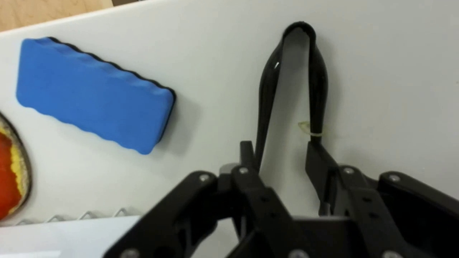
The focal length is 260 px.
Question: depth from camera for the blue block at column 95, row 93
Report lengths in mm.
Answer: About 188 millimetres

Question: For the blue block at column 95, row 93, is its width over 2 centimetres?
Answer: Yes

